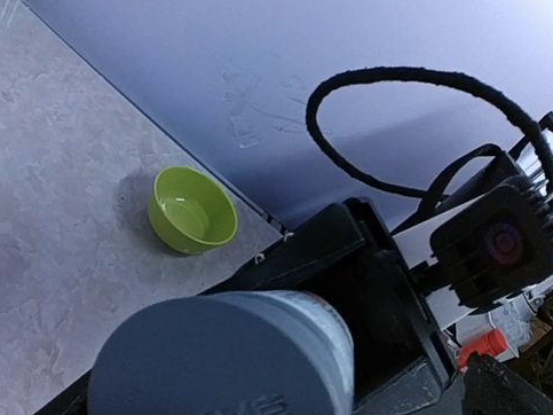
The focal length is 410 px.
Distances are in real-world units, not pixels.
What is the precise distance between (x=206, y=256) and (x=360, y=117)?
314 mm

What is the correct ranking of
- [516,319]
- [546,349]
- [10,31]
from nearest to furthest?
[10,31] < [516,319] < [546,349]

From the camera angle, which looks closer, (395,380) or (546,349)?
(395,380)

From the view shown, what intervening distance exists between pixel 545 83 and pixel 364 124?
303 millimetres

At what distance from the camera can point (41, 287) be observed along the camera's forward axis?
0.320m

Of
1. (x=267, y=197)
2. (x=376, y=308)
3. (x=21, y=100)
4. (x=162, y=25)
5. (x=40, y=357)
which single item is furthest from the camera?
(x=267, y=197)

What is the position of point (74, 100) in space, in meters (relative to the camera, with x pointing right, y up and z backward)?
(-0.277, 0.143, -0.494)

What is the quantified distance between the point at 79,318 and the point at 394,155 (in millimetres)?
505

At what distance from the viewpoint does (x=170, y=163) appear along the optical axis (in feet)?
1.835

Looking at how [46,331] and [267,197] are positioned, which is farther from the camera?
[267,197]

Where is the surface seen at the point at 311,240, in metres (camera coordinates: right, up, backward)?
(0.013, -0.012, -0.154)

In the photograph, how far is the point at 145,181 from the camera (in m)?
0.502

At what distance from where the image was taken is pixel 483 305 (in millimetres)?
132

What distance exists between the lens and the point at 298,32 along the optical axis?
0.563 metres

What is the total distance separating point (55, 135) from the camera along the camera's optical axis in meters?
0.435

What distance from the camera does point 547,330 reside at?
2919 mm

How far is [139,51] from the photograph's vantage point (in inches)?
24.55

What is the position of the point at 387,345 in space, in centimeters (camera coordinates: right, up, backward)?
(4.6, -5.8, -15.9)

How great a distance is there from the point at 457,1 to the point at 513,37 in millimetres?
102

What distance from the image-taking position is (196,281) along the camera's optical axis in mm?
457

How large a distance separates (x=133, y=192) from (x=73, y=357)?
0.744ft

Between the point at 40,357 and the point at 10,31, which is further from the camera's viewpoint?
the point at 10,31

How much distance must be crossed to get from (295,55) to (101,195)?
1.139 ft
